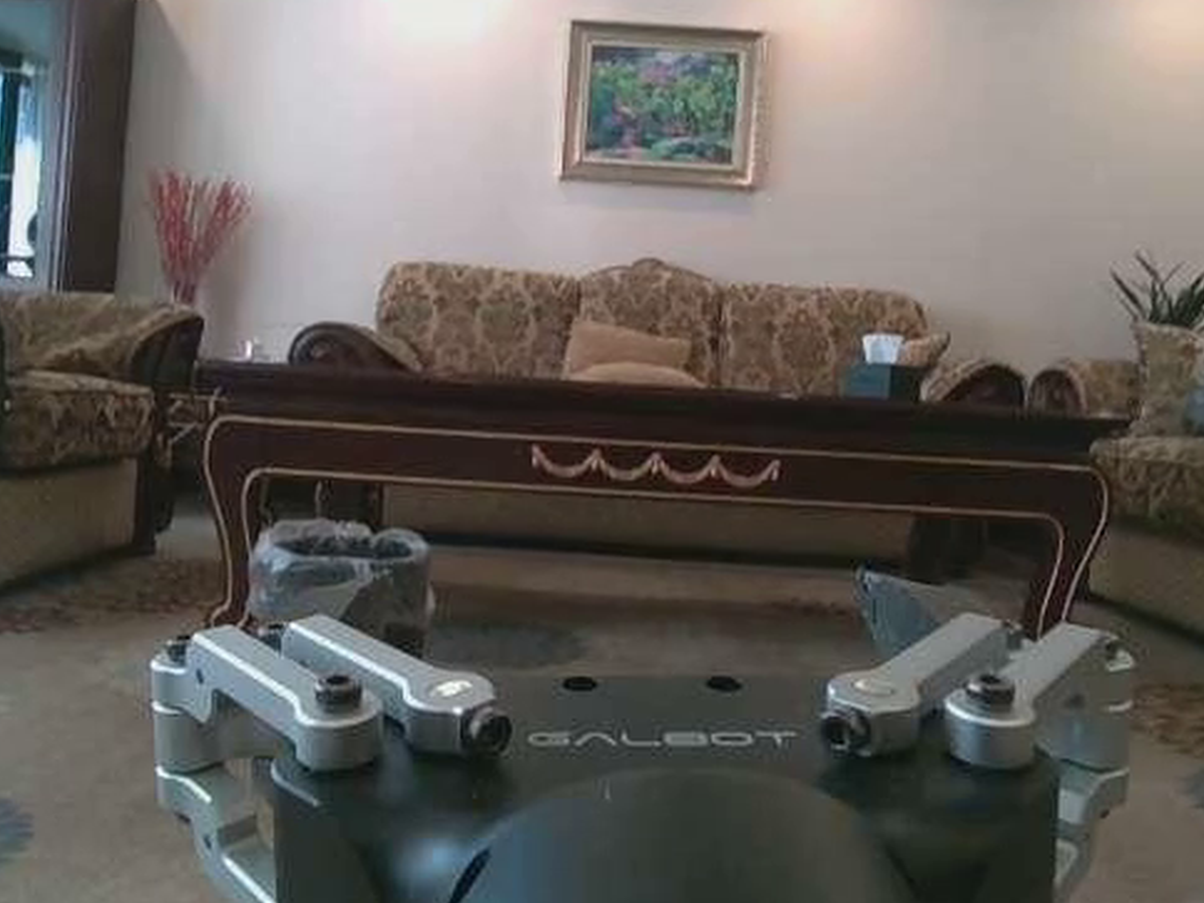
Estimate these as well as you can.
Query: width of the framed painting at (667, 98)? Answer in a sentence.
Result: I'd estimate 0.79 meters.
